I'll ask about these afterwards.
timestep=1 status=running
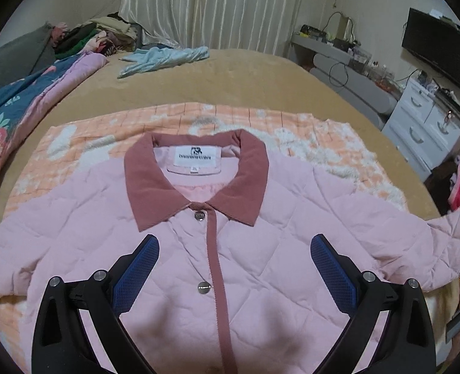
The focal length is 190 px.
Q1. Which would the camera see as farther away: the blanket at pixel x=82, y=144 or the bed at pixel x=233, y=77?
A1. Between the blanket at pixel x=82, y=144 and the bed at pixel x=233, y=77, the object deeper in the scene is the bed.

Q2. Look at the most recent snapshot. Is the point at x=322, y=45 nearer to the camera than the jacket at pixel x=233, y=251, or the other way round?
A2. Of the jacket at pixel x=233, y=251 and the point at x=322, y=45, the lower depth value goes to the jacket at pixel x=233, y=251.

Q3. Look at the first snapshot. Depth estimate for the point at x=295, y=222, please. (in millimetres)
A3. Looking through the camera, the point at x=295, y=222 is about 238 millimeters away.

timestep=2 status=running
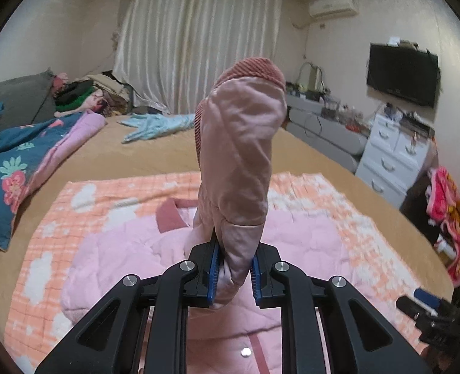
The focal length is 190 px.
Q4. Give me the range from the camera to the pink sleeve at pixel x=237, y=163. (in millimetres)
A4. The pink sleeve at pixel x=237, y=163 sits 71 millimeters from the camera.

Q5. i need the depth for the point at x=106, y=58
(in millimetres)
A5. From the lens, the point at x=106, y=58 is about 1740 millimeters away.

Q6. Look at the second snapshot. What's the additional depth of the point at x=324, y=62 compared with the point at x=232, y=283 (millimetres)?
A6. How much farther the point at x=324, y=62 is than the point at x=232, y=283 from the camera: 1995 millimeters.

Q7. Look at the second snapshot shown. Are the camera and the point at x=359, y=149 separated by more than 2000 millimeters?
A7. nope

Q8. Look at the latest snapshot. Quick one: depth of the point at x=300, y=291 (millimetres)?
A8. From the look of it, the point at x=300, y=291 is 60 millimeters from the camera.

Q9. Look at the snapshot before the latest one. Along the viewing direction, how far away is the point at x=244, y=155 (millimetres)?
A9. Seen from the camera, the point at x=244, y=155 lies at a depth of 300 millimeters.

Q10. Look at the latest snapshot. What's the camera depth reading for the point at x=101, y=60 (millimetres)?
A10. The camera's distance to the point at x=101, y=60 comes out to 1722 millimeters.

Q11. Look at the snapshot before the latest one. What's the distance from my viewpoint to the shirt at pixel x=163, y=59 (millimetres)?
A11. The depth of the shirt at pixel x=163, y=59 is 691 millimeters.

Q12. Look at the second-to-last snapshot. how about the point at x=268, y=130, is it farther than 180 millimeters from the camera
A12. yep

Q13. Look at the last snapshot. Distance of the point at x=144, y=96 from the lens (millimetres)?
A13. The point at x=144, y=96 sits 1898 millimeters from the camera.

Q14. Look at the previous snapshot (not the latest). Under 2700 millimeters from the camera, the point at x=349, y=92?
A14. yep

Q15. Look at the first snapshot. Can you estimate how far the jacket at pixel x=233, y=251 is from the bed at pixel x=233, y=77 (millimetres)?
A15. The bed at pixel x=233, y=77 and the jacket at pixel x=233, y=251 sit about 692 millimeters from each other.

